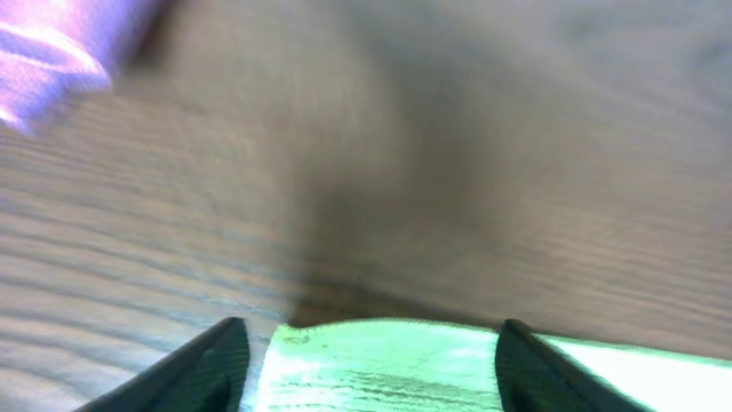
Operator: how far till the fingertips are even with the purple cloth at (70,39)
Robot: 0.084 meters
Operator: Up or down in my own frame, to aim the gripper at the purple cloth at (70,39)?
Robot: up
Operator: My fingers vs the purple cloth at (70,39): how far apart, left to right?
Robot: 0.114 meters to the left
